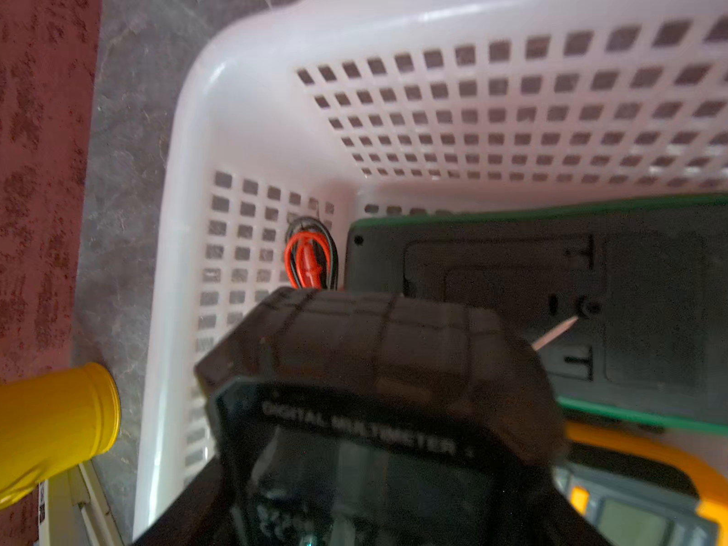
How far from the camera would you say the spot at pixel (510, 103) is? 11.1 centimeters
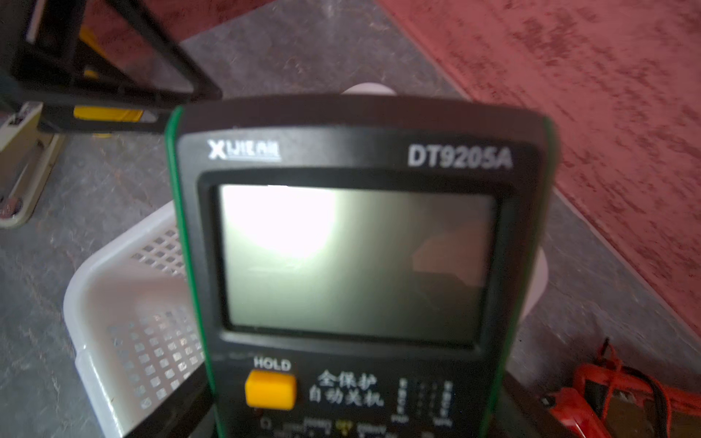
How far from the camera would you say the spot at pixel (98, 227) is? 31.7 centimeters
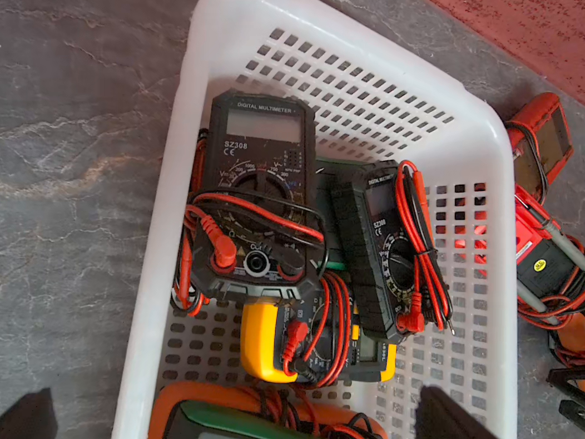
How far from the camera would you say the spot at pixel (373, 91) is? 26.6 centimeters
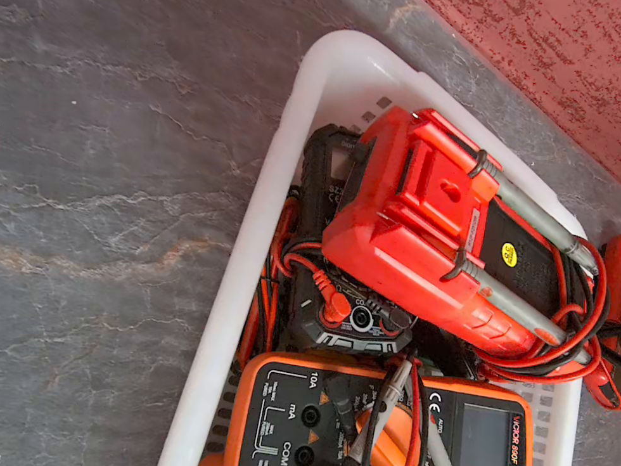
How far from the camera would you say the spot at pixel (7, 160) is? 23.9 centimeters
